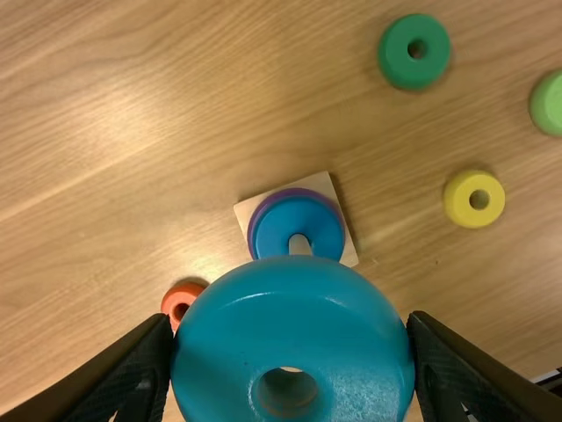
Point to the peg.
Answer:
(301, 245)

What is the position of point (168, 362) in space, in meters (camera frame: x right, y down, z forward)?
(-0.028, 0.036, 0.081)

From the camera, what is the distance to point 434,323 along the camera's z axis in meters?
0.076

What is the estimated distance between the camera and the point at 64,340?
0.319 meters

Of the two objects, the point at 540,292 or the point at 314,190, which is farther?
the point at 540,292

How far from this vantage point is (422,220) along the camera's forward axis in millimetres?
305

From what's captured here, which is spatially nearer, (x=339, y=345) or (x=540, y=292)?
(x=339, y=345)

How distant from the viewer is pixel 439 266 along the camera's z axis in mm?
310

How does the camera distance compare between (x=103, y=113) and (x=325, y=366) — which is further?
(x=103, y=113)

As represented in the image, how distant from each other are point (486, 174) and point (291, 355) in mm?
269

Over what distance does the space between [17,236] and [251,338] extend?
326 mm

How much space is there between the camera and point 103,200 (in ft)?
1.000

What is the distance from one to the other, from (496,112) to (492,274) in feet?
0.473

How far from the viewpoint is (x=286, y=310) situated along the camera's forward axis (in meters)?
0.080

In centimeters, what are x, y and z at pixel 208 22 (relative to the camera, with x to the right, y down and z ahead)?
(-6.4, -15.8, 28.8)

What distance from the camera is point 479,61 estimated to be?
29.2 centimetres

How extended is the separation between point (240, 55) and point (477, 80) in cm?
20.5

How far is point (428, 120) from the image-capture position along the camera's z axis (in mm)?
297
